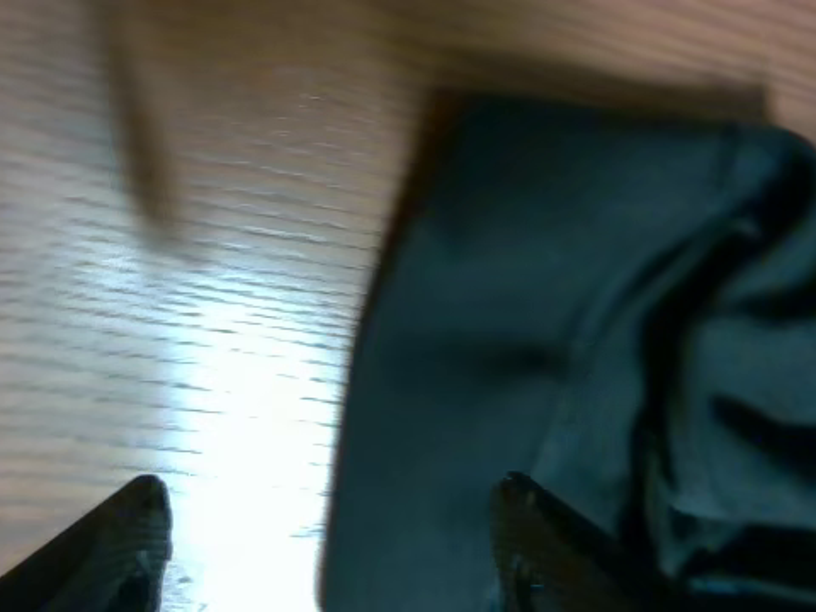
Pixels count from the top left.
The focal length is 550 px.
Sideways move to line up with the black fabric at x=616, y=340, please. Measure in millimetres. right 78 millimetres
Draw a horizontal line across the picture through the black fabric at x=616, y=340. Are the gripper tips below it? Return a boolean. true
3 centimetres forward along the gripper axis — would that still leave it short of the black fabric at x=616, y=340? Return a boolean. true
